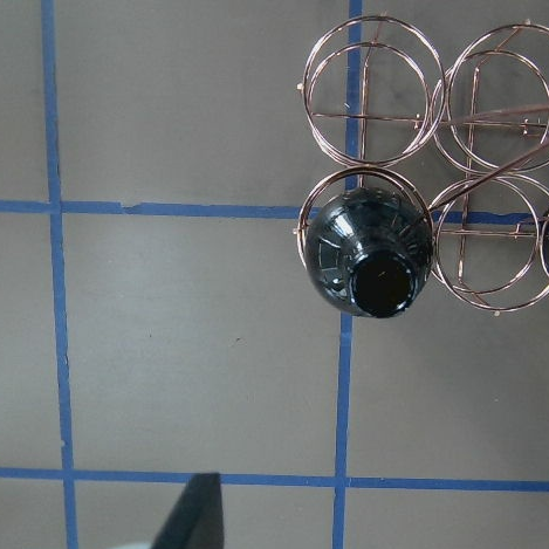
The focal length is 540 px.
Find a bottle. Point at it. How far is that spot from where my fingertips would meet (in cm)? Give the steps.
Where the fingertips would meet: at (384, 480), depth: about 16.0 cm
Bottle: at (352, 269), depth: about 20.0 cm
Forward = object depth - fingertip depth = 20.0 - 16.0 = 4.0 cm
Right of the fingertips: about -0.9 cm
Down from the fingertips: about -6.3 cm
Total distance = sqrt(forward^2 + right^2 + down^2) = sqrt(4.0^2 + (-0.9)^2 + (-6.3)^2) = 7.5 cm
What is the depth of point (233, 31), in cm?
42.4
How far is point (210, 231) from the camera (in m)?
0.450
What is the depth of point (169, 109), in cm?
43.4
